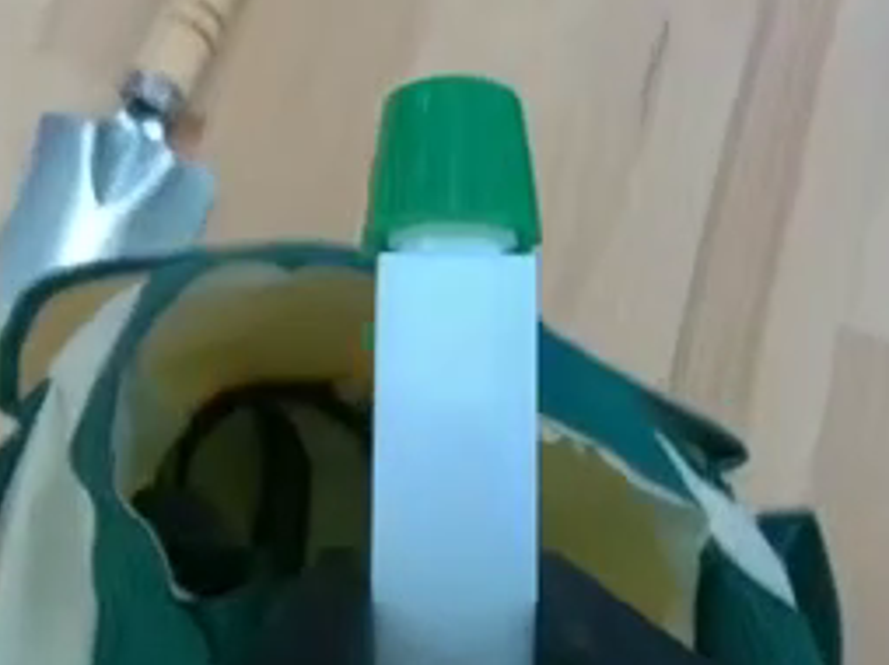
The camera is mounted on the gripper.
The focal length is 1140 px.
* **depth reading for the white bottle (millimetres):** 93
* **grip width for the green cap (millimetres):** 14
